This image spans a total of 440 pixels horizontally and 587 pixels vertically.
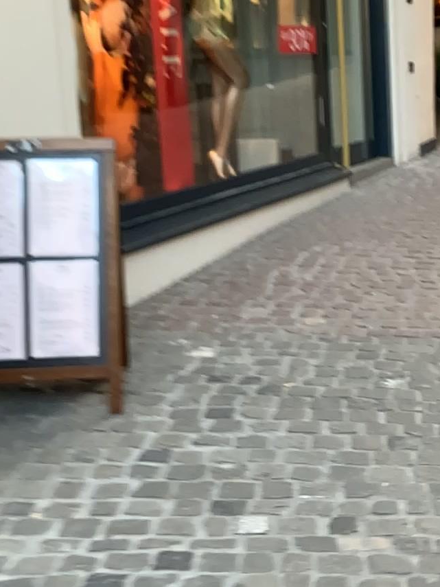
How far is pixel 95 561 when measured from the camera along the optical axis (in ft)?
8.30

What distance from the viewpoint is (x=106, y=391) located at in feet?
11.4

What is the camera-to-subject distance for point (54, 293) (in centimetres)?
342

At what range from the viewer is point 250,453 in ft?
10.2

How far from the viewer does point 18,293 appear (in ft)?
11.2

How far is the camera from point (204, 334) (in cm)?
418

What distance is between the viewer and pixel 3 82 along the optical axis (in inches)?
155

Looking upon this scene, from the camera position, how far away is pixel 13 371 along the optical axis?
3407 mm

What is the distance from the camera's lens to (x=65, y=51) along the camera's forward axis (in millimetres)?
4109
